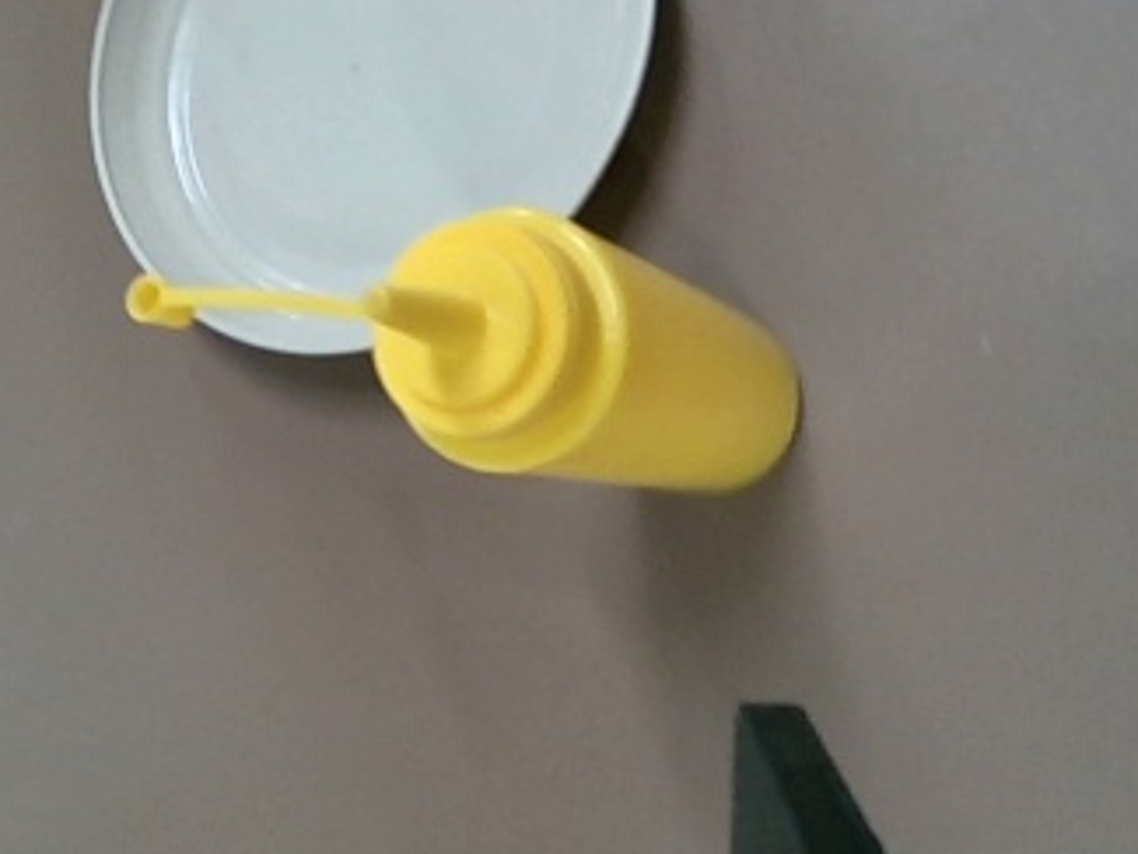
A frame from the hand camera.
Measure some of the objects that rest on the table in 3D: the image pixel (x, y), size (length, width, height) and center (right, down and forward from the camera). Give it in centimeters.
- yellow squeeze bottle: [512, 341], [6.6, 4.2, 16.2], [0.5, -0.6, 29.4] cm

